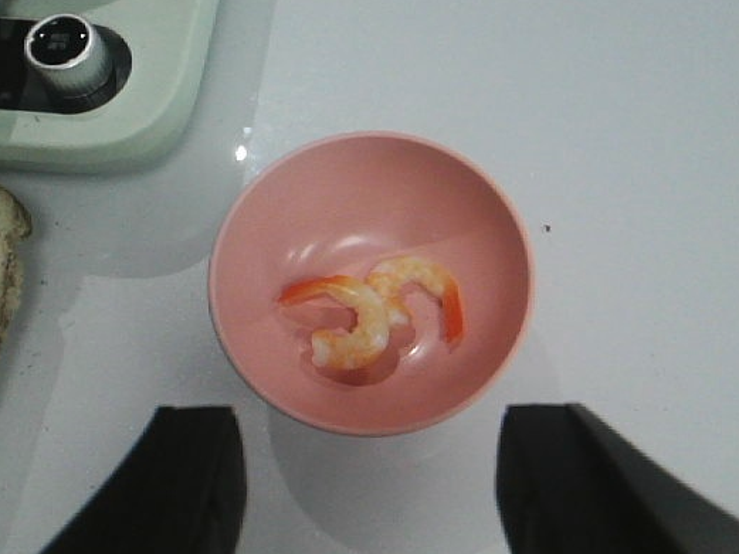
Can you see the pink bowl?
yes

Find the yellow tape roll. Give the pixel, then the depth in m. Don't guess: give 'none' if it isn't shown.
none

Distance of the spot at (239, 396) from the lens in m? Digits only.
0.334

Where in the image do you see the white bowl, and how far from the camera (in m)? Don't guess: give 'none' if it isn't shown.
none

